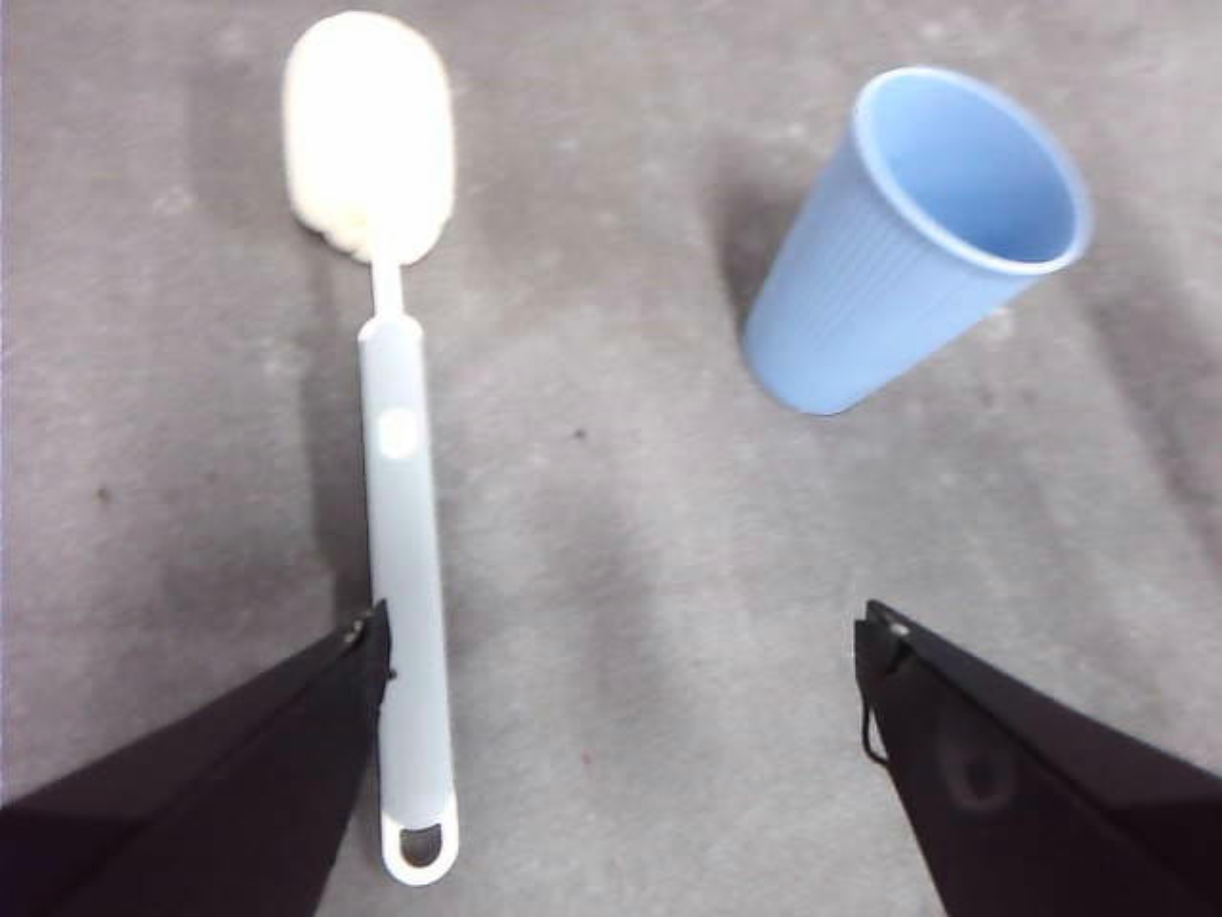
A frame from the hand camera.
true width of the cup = 7.1cm
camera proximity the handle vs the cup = The handle
